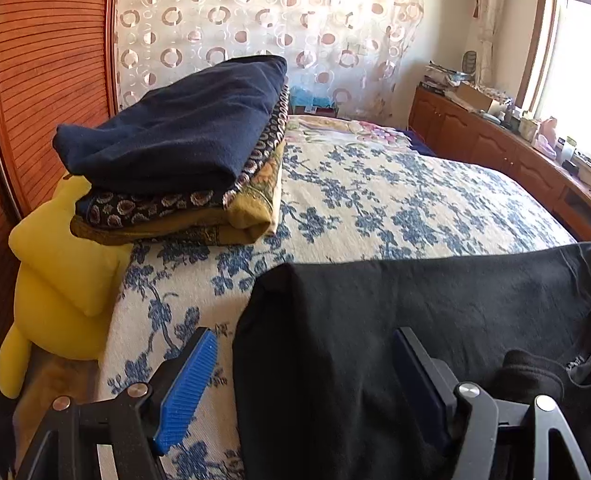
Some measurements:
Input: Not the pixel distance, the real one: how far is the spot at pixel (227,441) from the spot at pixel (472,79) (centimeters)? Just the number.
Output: 258.0
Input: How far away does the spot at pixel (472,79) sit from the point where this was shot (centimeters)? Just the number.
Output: 174.3
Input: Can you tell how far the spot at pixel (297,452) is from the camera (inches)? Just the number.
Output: 4.7
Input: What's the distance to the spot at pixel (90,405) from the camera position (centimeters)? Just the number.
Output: 6.2
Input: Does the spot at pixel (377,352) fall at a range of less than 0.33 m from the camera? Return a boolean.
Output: true
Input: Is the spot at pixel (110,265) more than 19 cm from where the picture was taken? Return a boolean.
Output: true
